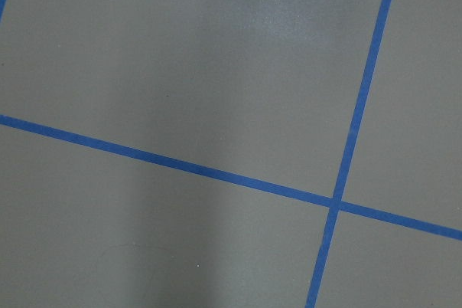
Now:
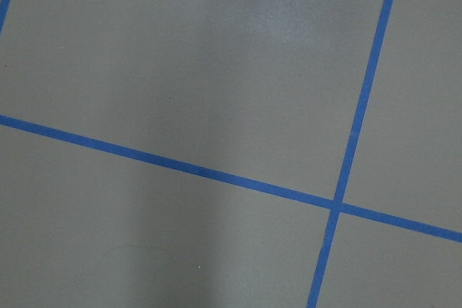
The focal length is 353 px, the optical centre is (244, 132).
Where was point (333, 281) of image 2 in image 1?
[333, 279]
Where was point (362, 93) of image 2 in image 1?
[362, 91]
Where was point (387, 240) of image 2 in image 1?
[386, 238]
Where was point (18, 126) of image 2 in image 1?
[16, 125]
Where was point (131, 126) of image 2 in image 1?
[129, 125]
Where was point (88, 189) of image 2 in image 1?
[86, 188]
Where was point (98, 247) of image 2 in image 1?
[97, 246]
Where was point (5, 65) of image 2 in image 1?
[3, 64]
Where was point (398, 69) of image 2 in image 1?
[397, 66]
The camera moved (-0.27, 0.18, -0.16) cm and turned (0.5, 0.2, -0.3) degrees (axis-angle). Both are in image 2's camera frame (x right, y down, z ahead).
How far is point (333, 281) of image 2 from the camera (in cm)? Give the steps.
Match in image 1: (333, 279)
Lens distortion: small
With the camera's turn undone = (333, 279) rotated by (-0.5, -0.2, 0.3) degrees = (331, 283)
Parallax in x = 331 − 333 = -2 px, too small to triangulate
Estimated depth ≈ 37.6 cm
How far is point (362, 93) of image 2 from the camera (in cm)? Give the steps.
Match in image 1: (362, 91)
Lens distortion: small
With the camera's turn undone = (362, 91) rotated by (-0.5, -0.2, 0.3) degrees = (361, 95)
Parallax in y = 95 − 93 = 2 px, too small to triangulate
Estimated depth ≈ 38.0 cm
